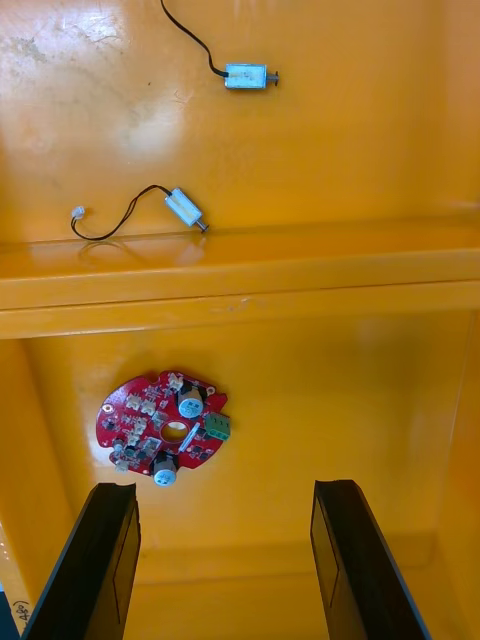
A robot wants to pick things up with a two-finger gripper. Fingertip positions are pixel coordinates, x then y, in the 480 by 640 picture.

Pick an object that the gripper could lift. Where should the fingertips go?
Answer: [[246, 43], [246, 112]]

